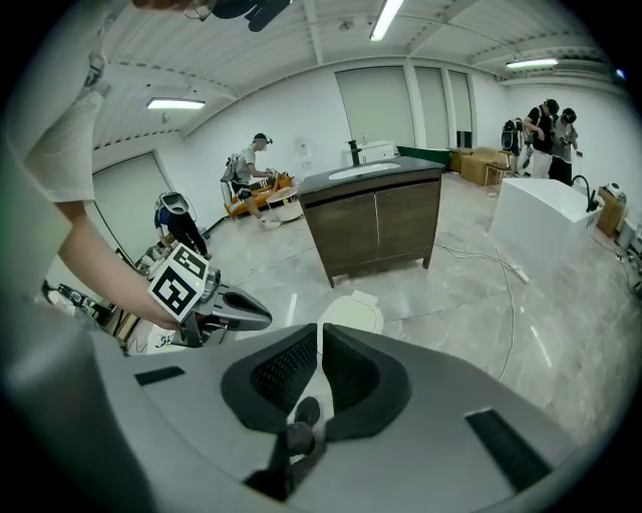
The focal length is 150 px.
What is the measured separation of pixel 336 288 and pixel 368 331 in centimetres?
68.6

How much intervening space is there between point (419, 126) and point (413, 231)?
3.54 meters

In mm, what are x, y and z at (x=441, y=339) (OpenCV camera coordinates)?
(671, 477, 658)

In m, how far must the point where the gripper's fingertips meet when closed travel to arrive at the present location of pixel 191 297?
0.17

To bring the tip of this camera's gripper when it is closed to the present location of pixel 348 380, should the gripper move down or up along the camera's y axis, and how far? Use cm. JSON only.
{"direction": "down", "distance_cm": 2.0}

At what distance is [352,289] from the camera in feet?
3.64

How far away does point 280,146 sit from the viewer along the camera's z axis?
2.98 metres

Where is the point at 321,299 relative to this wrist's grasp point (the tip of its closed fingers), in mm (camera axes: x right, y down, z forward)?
(1, 285, 1013)

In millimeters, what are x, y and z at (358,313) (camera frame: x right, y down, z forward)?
(136, 221, 542)

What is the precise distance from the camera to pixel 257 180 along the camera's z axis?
340.2 cm

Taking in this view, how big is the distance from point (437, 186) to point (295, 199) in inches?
83.33

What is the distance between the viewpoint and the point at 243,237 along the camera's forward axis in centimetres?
247.7

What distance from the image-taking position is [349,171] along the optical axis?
35.36 inches

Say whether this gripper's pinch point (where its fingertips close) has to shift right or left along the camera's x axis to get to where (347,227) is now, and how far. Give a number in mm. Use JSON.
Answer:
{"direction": "right", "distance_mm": 149}

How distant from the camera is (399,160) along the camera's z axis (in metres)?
0.87

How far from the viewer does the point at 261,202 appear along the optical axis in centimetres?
303.2

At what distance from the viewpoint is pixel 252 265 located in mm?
1731

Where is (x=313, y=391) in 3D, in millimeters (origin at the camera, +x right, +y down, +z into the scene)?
(-45, 710, 630)

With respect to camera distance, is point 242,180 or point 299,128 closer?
point 242,180

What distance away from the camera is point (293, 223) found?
231.4 centimetres

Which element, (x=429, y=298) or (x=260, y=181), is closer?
(x=429, y=298)

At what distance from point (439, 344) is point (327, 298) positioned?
78.6 centimetres

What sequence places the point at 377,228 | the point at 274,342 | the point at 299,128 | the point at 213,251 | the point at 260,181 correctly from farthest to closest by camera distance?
the point at 260,181 → the point at 299,128 → the point at 213,251 → the point at 377,228 → the point at 274,342

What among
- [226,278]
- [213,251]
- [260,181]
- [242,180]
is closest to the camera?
[226,278]

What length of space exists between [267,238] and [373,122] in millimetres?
3295

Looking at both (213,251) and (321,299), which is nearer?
(321,299)

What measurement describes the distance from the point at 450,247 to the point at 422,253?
47.2 cm
